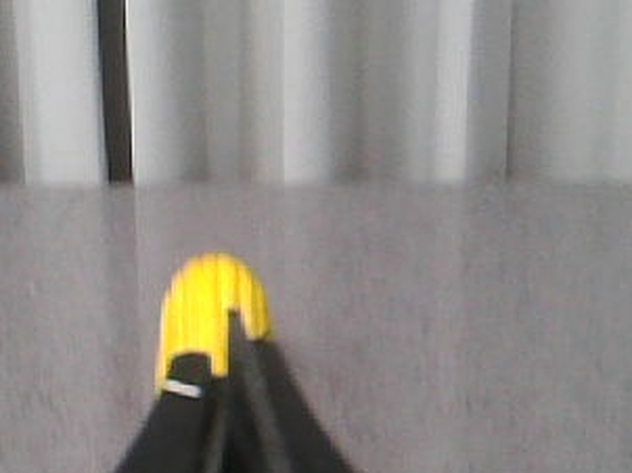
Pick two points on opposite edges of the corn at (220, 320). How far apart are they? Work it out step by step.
Physical size ≈ 4.7 cm
Endpoints: (160, 320), (268, 320)
Apparent size = 268 - 160 = 108 px
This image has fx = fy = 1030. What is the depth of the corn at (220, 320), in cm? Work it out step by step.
Depth = focal length · physical size / apparent size = 1030 · 4.7 / 108 = 44.8 cm
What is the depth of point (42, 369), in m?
0.488
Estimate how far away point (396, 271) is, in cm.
59.8
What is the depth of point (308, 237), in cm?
66.1
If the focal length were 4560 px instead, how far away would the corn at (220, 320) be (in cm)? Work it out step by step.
Depth = focal length · physical size / apparent size = 4560 · 4.7 / 108 = 198.4 cm
